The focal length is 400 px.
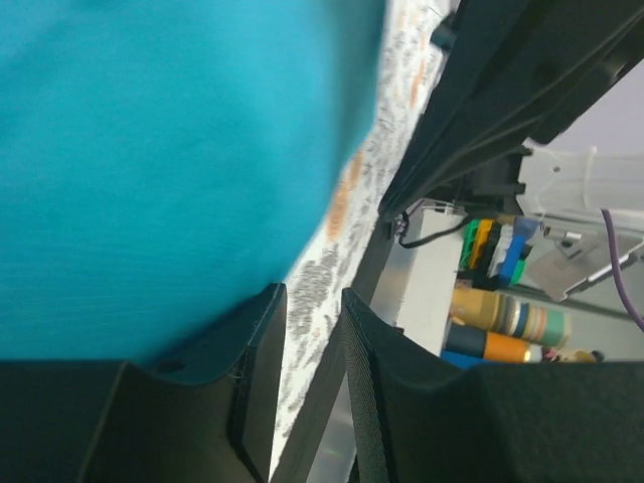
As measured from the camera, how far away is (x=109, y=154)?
83 millimetres

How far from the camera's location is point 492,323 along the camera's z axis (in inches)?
118.11

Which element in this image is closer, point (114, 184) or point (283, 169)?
point (114, 184)

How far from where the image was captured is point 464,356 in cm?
295.8

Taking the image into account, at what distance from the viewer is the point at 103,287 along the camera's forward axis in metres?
0.089

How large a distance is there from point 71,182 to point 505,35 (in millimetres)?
136

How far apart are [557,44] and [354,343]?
4.49 inches

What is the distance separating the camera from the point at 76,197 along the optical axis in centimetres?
7.9

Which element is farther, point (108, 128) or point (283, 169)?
point (283, 169)

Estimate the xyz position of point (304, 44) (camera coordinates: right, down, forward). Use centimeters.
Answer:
(-0.3, -7.2, 14.0)

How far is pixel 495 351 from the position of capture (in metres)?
2.922

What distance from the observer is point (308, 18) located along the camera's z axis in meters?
0.140

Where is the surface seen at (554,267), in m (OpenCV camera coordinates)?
(0.633, 0.058, 1.027)

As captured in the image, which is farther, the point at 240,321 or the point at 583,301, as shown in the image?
the point at 583,301

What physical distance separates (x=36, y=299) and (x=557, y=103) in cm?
17.9

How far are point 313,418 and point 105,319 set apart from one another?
28.9 centimetres

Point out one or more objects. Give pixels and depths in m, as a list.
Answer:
- teal cloth (171, 151): 0.098 m

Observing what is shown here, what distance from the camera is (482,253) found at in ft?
10.913
